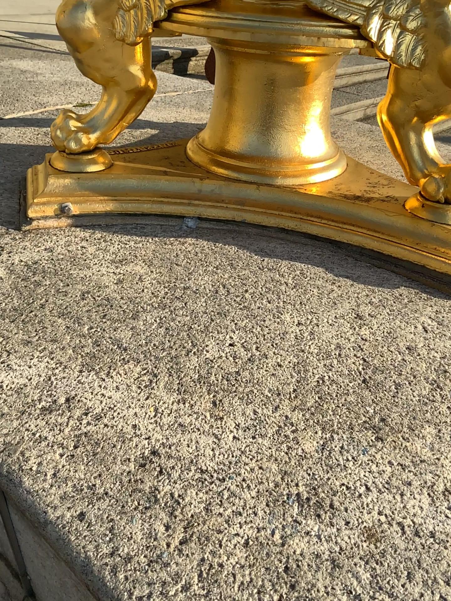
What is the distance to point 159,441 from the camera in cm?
49

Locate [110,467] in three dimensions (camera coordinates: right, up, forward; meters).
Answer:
(-0.11, -0.16, 0.47)

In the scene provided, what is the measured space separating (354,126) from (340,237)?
74 centimetres

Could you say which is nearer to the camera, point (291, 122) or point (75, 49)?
point (75, 49)

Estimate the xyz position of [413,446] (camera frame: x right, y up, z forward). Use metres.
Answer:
(0.19, -0.15, 0.51)

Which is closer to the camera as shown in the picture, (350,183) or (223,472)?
(223,472)

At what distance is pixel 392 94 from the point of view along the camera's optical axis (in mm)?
763

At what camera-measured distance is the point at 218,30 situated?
27.2 inches

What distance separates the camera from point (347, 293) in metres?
0.73

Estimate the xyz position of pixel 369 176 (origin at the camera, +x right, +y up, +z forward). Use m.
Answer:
(0.27, 0.22, 0.94)

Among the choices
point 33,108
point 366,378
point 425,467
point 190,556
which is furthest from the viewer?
point 33,108

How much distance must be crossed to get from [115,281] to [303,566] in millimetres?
452

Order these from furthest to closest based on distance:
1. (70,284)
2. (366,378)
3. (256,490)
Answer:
1. (70,284)
2. (366,378)
3. (256,490)

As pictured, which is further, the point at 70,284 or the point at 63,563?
the point at 63,563

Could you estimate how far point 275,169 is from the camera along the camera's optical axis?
0.89 m

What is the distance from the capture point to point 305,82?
2.79ft

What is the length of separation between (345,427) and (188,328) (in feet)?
0.75

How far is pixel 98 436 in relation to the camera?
494mm

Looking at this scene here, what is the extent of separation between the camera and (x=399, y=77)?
730 mm

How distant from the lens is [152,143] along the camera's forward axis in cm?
114

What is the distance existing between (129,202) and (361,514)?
63 centimetres

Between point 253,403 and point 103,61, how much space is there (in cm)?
59

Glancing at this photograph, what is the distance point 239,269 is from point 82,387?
1.04ft
